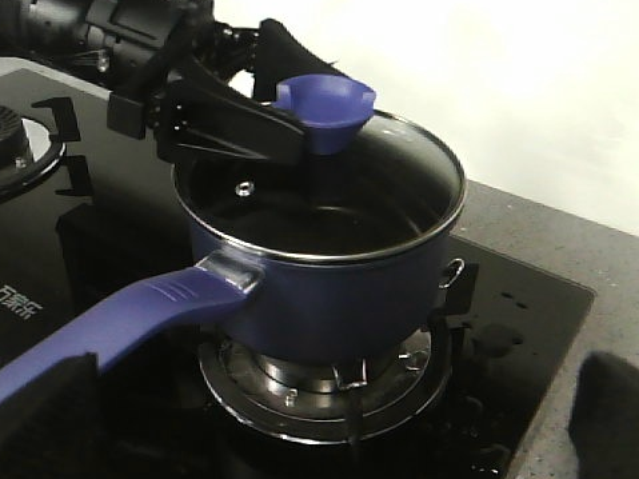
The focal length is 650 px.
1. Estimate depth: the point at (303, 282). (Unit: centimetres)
Approximately 33.7 centimetres.
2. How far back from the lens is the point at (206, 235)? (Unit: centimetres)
About 35.0 centimetres from the camera.
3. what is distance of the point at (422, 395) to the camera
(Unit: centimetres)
42.5 centimetres, roughly.
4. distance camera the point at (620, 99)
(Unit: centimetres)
About 53.7 centimetres from the camera.
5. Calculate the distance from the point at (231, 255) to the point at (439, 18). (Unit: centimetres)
About 35.6 centimetres, straight-line.
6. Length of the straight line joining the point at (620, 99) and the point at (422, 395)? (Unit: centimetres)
About 30.7 centimetres.
